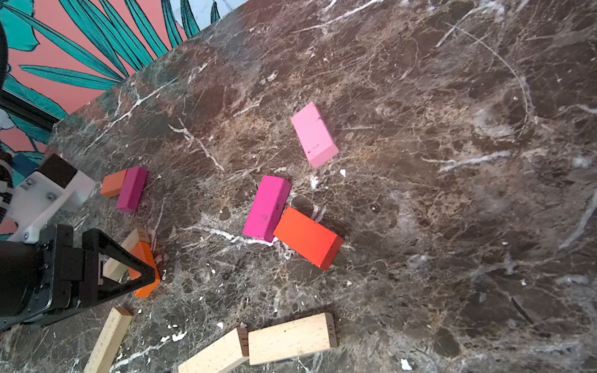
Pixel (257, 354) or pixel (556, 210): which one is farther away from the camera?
Pixel (257, 354).
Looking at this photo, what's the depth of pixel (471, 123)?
0.232 m.
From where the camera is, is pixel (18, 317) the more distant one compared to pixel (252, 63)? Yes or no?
No.
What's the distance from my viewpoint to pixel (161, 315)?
0.329 m.
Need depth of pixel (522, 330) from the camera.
0.164 m.
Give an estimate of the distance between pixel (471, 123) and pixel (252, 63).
0.297 m.
